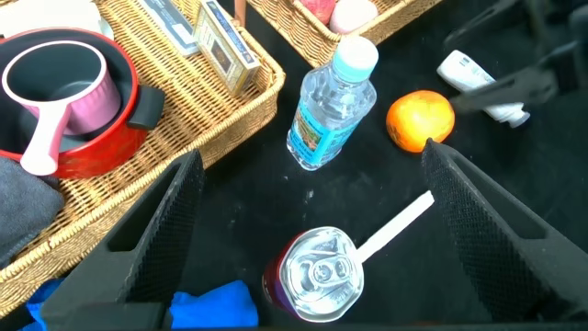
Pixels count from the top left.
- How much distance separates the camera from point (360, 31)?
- It's roughly 37.5 centimeters from the lens.
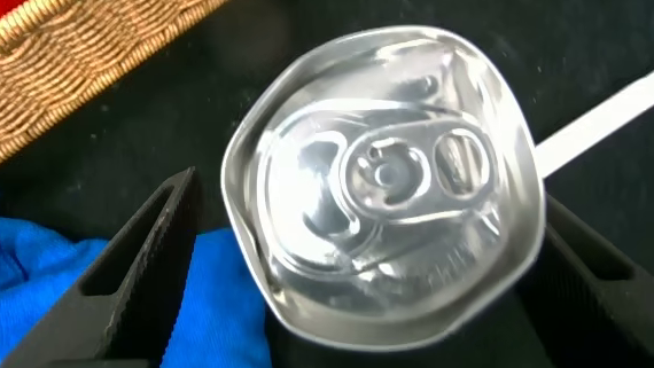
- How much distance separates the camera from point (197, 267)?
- It's roughly 15.5 centimeters from the lens.
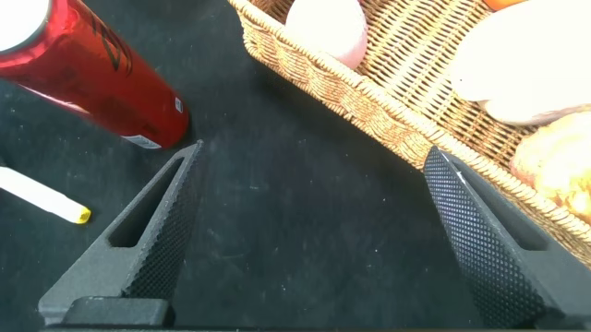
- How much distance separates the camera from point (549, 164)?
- It's roughly 17.9 centimeters from the lens.
